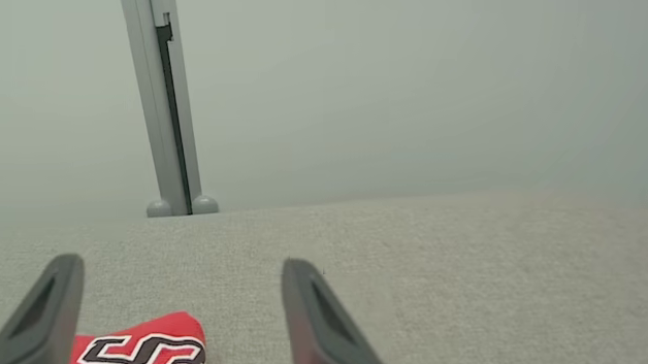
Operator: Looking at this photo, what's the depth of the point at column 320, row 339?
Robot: 0.085 m
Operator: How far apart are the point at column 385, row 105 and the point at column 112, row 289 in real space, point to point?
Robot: 0.470 m
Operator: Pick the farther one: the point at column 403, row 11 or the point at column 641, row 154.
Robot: the point at column 641, row 154
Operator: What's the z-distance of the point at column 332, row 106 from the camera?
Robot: 0.697 m
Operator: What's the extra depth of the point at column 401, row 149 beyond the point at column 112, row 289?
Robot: 0.410 m
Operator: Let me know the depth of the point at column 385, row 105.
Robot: 0.704 m
